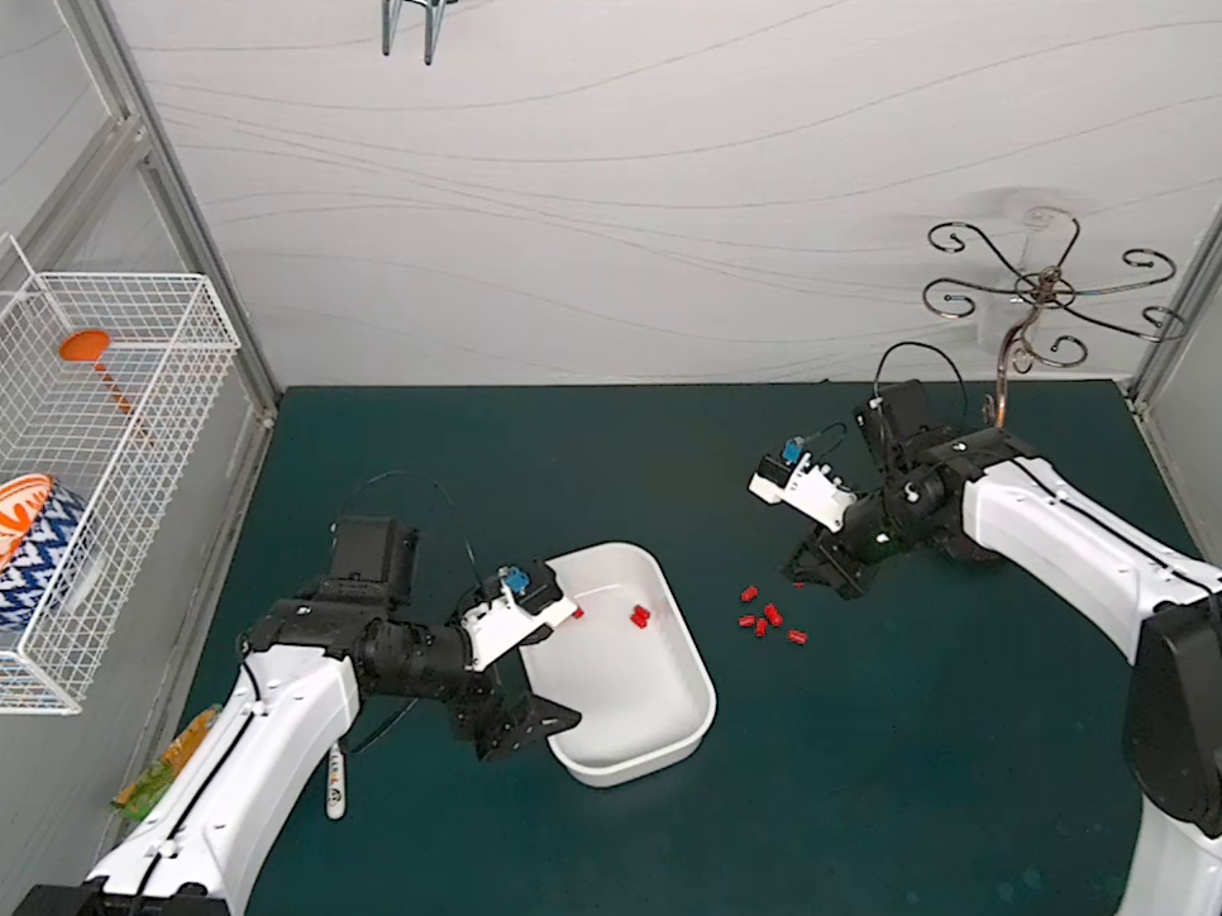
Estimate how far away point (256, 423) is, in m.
1.257
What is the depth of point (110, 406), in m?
0.783
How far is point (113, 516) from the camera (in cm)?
64.4
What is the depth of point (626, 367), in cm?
124.3
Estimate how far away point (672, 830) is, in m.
0.872
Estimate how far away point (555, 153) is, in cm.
101.3
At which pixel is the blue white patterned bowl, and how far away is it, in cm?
(42, 575), 59.6 cm
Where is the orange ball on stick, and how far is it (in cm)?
(85, 347), 79.9 cm
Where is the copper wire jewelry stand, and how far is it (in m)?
(1046, 299), 0.880 m
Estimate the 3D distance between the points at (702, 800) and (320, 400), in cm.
73.0
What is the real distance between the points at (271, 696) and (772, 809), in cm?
51.9
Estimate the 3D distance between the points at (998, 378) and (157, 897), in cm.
86.2
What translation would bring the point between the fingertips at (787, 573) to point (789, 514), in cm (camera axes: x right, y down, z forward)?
-0.7, -6.2, -7.7
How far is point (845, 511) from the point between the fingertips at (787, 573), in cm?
11.1
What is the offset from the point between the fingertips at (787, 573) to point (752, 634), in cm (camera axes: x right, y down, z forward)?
-2.7, 7.6, 9.3
